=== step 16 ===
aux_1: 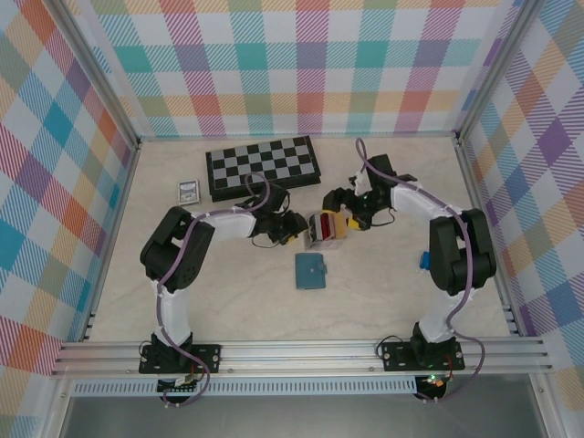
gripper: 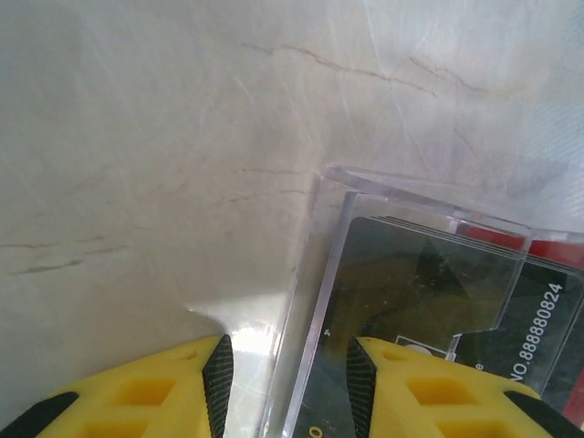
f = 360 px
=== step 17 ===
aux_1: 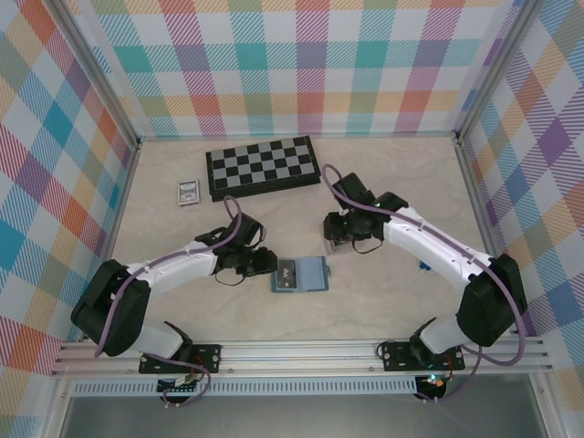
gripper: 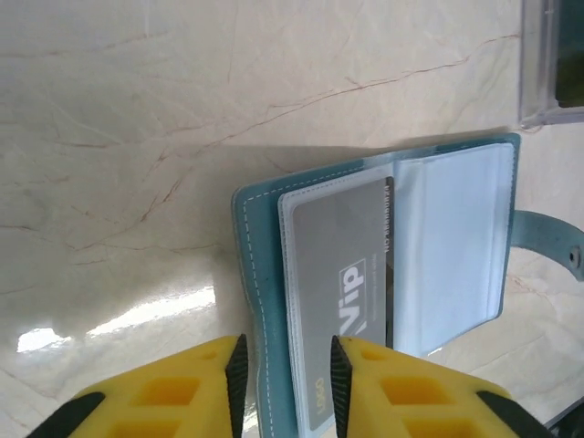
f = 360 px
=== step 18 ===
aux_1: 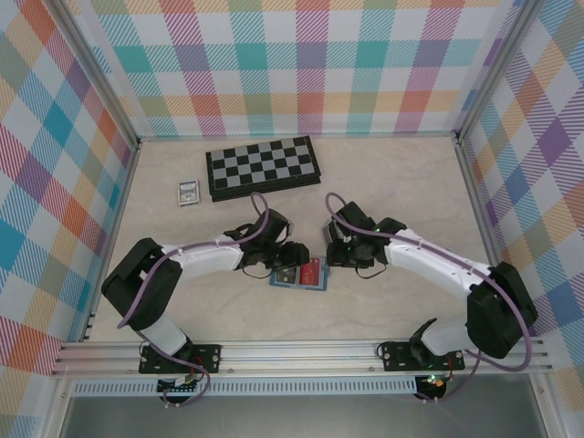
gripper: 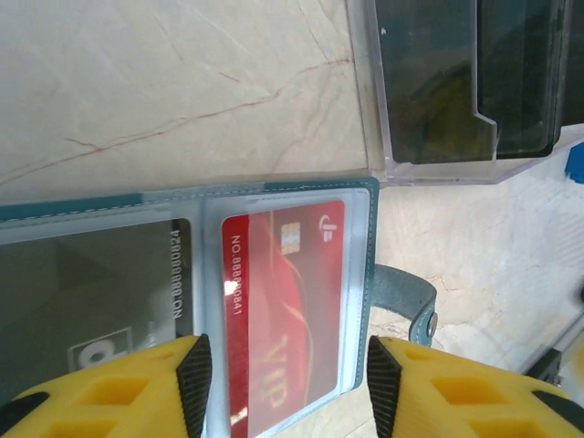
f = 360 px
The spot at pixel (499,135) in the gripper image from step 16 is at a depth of 15.5 cm.
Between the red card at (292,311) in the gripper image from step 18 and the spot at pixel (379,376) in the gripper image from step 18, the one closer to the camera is the spot at pixel (379,376) in the gripper image from step 18.
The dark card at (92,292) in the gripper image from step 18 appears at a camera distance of 9.2 cm.
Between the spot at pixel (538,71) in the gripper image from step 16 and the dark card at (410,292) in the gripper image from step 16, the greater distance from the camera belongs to the spot at pixel (538,71) in the gripper image from step 16.
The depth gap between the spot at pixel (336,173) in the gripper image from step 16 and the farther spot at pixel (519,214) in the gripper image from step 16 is 10.7 cm.
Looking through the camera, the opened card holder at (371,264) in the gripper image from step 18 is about 16.0 cm away.
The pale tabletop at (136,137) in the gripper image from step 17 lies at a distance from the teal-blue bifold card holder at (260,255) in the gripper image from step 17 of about 4.9 cm.
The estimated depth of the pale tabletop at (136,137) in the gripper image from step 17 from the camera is 10.1 cm.
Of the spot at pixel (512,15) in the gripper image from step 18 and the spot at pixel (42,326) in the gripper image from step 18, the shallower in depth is the spot at pixel (42,326) in the gripper image from step 18.
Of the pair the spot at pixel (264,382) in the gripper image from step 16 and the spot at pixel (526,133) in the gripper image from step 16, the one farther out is the spot at pixel (526,133) in the gripper image from step 16.
